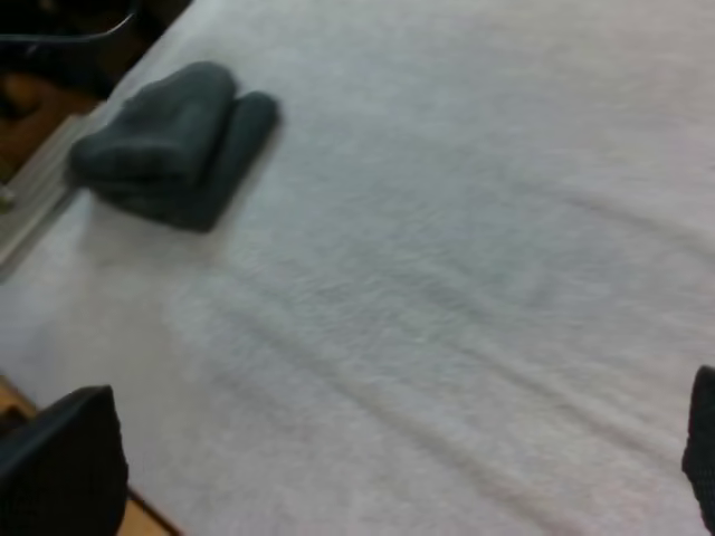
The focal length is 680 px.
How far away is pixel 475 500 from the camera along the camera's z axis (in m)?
0.43

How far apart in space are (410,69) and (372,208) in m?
0.16

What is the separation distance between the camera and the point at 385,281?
53.5 cm

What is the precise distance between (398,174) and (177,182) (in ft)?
0.69

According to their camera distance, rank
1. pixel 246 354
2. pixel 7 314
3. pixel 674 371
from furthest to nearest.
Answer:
pixel 7 314 → pixel 246 354 → pixel 674 371

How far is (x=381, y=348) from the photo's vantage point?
506 mm

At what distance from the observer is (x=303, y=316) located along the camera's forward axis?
0.54 m

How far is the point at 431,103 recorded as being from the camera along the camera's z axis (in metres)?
0.61

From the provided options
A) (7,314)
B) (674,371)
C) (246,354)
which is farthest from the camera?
(7,314)

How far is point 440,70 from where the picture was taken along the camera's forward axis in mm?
631

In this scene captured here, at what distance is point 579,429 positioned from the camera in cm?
43.2

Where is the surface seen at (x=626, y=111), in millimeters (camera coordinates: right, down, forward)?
(206, -132, 541)

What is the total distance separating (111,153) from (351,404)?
346 millimetres

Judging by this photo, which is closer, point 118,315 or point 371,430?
point 371,430

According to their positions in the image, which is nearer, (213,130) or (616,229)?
(616,229)

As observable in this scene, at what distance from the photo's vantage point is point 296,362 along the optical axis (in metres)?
0.52

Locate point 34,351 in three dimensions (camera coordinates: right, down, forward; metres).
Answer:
(-0.301, 0.066, 0.624)

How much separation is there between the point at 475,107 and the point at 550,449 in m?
0.30

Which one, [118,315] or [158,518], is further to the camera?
[118,315]

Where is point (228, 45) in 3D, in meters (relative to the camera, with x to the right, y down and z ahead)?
(-0.151, -0.258, 0.756)

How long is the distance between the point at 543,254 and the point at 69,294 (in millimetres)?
434

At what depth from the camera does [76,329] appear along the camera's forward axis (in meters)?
0.62

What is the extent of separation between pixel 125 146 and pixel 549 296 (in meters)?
0.41
